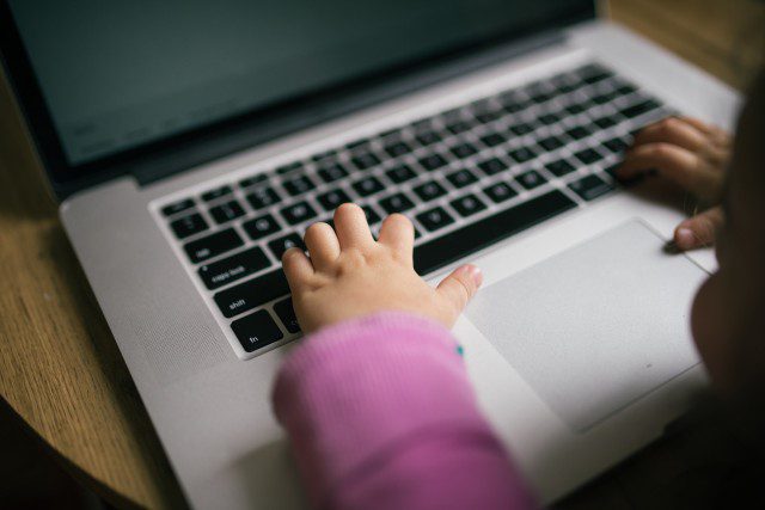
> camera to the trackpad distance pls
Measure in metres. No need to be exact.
0.37
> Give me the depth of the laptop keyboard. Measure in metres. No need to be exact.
0.43
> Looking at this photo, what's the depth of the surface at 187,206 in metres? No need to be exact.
0.43
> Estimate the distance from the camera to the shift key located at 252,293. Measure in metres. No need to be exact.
0.38
